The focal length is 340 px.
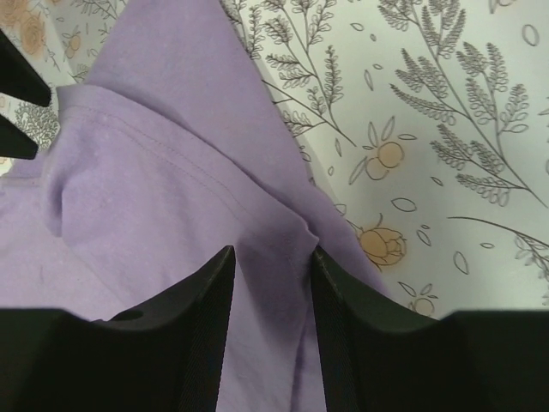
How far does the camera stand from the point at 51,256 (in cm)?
24.5

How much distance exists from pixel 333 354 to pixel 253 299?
0.076 meters

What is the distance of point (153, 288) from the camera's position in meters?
0.182

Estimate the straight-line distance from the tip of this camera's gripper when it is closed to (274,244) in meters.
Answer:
0.005

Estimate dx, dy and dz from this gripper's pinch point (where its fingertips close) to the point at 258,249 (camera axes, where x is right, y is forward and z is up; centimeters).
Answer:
(-0.6, 0.7, 0.1)

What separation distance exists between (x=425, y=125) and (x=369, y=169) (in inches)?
1.09

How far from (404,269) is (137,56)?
16.5 cm

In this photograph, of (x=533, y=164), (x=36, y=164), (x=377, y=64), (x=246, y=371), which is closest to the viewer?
(x=533, y=164)

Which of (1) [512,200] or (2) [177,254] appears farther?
(2) [177,254]

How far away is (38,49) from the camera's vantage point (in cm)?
24.4

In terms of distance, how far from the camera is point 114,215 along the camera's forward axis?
18.9 cm

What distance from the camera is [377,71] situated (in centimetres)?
14.0

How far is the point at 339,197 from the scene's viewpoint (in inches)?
5.89

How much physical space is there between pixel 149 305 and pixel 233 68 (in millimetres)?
123

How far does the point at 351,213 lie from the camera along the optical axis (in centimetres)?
14.7

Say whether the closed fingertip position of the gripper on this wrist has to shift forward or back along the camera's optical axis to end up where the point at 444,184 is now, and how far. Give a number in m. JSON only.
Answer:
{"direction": "back", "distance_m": 0.018}

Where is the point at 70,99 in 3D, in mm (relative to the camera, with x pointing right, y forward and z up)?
(-110, 179, 59)

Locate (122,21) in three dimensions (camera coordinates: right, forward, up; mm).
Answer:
(-77, 167, 94)

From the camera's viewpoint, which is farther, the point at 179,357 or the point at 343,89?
the point at 343,89

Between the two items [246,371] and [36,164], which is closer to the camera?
[246,371]

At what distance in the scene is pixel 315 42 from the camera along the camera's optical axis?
152 mm

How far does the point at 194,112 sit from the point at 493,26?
0.431 feet

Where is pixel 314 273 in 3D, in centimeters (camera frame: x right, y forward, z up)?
(1.5, 13.1, -2.5)

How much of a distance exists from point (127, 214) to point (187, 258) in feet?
0.148

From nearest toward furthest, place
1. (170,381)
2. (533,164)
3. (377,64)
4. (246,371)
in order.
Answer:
(170,381) < (533,164) < (377,64) < (246,371)

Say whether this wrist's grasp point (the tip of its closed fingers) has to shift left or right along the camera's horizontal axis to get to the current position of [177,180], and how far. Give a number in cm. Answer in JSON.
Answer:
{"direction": "left", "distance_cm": 4.8}

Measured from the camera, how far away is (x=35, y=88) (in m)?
0.194
